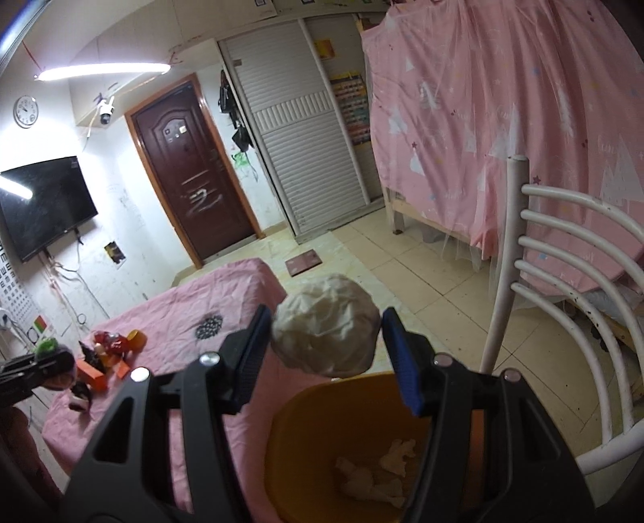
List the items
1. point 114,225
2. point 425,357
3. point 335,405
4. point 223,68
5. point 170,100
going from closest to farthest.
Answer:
point 425,357 → point 335,405 → point 223,68 → point 114,225 → point 170,100

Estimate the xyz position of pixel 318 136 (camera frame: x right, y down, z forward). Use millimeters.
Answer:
(-62, -990, 1941)

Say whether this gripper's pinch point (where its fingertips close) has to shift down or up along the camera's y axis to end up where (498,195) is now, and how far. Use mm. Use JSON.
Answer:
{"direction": "up", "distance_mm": 267}

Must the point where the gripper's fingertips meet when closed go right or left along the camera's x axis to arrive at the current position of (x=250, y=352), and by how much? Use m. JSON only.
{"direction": "left", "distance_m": 0.030}

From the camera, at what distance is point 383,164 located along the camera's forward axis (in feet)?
5.111

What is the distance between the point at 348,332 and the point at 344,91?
2.322m

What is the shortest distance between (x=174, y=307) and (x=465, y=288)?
1.269 meters

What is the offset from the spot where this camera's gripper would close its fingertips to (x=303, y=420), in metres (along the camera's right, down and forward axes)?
(-0.033, 0.194, 0.155)

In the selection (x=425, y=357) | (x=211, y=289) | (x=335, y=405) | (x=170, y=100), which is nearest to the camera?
(x=425, y=357)

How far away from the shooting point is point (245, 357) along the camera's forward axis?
0.269 ft

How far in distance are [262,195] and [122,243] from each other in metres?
1.561

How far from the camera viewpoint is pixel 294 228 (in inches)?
86.41

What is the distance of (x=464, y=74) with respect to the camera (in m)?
0.729

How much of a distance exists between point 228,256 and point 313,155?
4.783 ft

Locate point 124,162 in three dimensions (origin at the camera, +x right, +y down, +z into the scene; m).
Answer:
(-2.204, -0.996, 1.889)

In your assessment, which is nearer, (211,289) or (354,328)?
(354,328)

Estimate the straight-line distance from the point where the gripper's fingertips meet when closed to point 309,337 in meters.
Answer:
0.031

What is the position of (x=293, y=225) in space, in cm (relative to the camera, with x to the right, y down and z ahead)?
(-29.0, -24.7, 218.4)

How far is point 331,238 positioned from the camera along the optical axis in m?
2.165

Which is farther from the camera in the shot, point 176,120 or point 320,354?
point 176,120

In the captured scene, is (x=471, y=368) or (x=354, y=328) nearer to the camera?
(x=354, y=328)

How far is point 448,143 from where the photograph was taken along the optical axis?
1028 mm

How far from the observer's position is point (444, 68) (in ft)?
2.655

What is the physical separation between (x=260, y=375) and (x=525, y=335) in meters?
1.095

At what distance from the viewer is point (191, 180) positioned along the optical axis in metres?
2.354

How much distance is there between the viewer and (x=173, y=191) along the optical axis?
2.306m

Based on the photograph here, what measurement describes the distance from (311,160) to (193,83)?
159.7 cm
